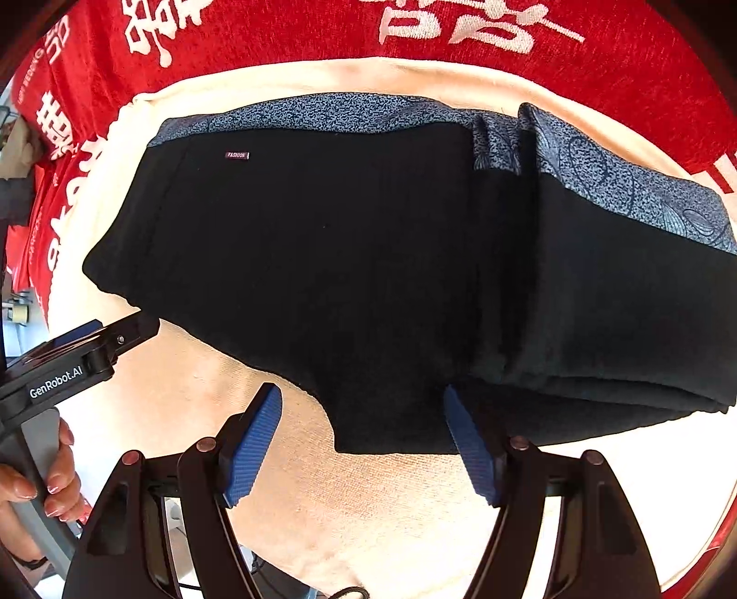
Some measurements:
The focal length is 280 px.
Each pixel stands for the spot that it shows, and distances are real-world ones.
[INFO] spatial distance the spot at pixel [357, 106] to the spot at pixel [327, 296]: 137 mm
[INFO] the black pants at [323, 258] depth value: 156 mm
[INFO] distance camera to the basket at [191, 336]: not found
